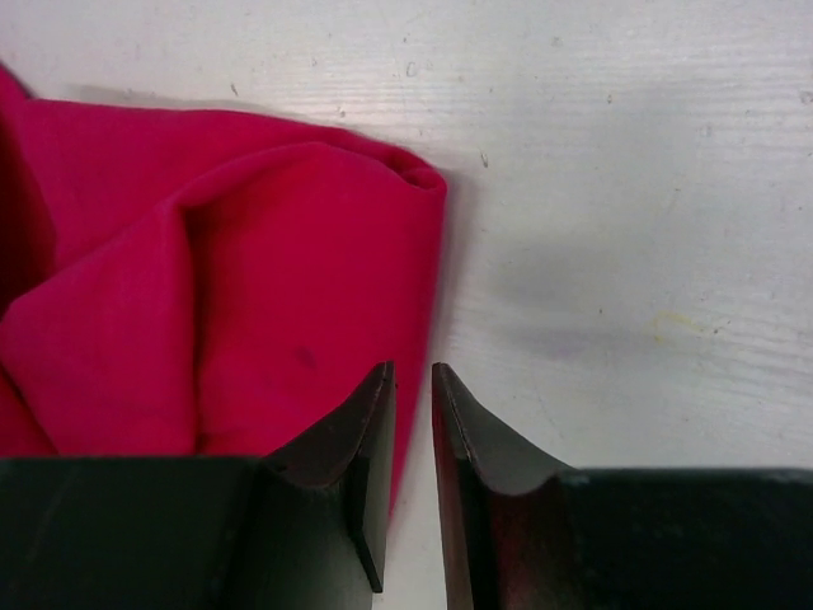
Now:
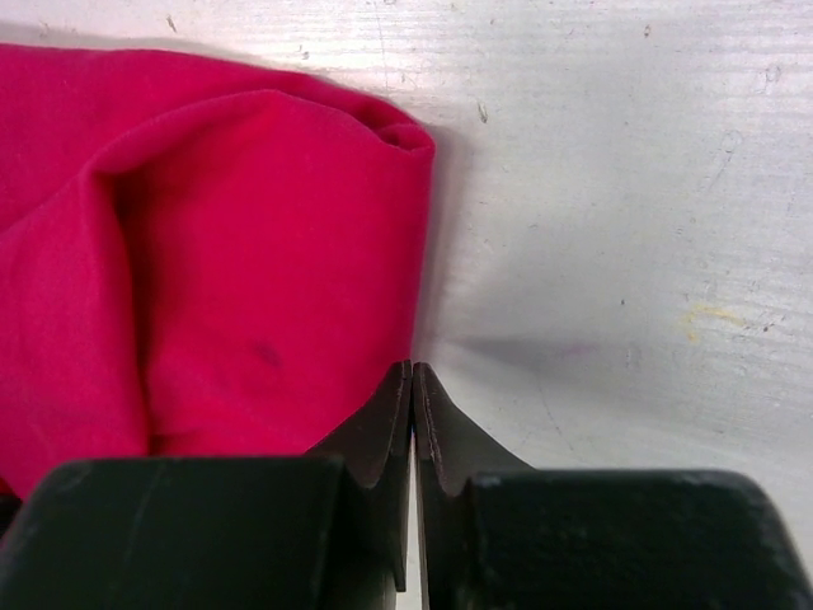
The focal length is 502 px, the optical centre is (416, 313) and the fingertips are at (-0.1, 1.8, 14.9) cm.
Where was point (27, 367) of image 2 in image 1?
[98, 369]
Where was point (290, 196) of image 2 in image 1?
[329, 225]
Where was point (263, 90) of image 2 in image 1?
[311, 142]
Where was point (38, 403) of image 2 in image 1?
[108, 400]
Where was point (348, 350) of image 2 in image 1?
[374, 351]
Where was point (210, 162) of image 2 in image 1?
[264, 198]
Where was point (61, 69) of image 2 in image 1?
[144, 125]
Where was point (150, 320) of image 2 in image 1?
[206, 328]
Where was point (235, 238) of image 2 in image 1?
[282, 259]
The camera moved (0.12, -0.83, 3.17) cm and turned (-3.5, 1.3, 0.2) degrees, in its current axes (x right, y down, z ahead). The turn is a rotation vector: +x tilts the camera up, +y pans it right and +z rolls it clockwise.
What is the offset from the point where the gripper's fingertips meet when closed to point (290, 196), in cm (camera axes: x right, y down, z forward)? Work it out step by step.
Match in image 1: (329, 225)
Lens distortion: small
With the camera's turn undone = (329, 225) rotated by (3.5, -1.3, -0.2) degrees = (316, 193)
Parallax in x = 316 - 290 = 26 px
Pixels from centre = 316 - 416 = -100 px
Depth = (focal length * move right - pixels from centre * move ahead) / parallax = (502 * 0.12 - (-100) * 3.17) / 26 = (60.24 - (-317)) / 26 = 377.24 / 26 = 14.5 cm
Right of the camera = (x - centre x) * depth / focal length = (290 - 416) * 14.5 / 502 = -3.6 cm
Down from the camera = (y - centre y) * depth / focal length = (196 - 313) * 14.5 / 502 = -3.4 cm
Offset = (right, down, depth) - fingertips = (-3.6, -3.4, 14.5) - (-0.1, 1.8, 14.9) = (-3.5, -5.2, -0.4) cm
Would the fingertips close on that exact spot? no
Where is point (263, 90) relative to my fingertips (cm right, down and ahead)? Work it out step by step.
Match in image 1: (311, 142)
Lens distortion: small
With the camera's turn undone = (311, 142) rotated by (3.5, -1.3, -0.2) degrees = (296, 106)
Parallax in x = 296 - 263 = 33 px
Pixels from centre = 296 - 416 = -120 px
Depth = (focal length * move right - pixels from centre * move ahead) / parallax = (502 * 0.12 - (-120) * 3.17) / 33 = (60.24 - (-380.4)) / 33 = 440.64 / 33 = 13.4 cm
Right of the camera = (x - centre x) * depth / focal length = (263 - 416) * 13.4 / 502 = -4.1 cm
Down from the camera = (y - centre y) * depth / focal length = (90 - 313) * 13.4 / 502 = -6.0 cm
Offset = (right, down, depth) - fingertips = (-4.1, -6.0, 13.4) - (-0.1, 1.8, 14.9) = (-4.0, -7.8, -1.5) cm
Would the fingertips close on that exact spot? no
